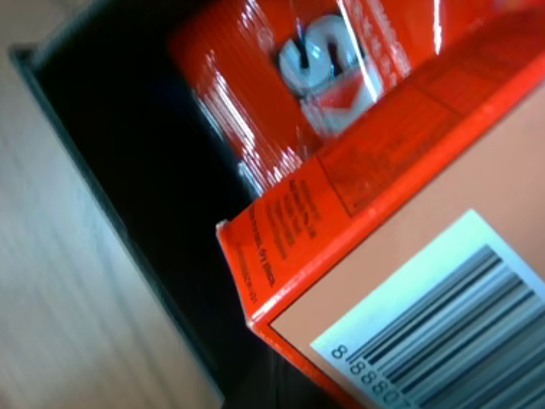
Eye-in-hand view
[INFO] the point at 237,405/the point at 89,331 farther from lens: the point at 89,331
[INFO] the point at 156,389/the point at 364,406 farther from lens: the point at 156,389
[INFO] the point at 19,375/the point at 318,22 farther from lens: the point at 19,375
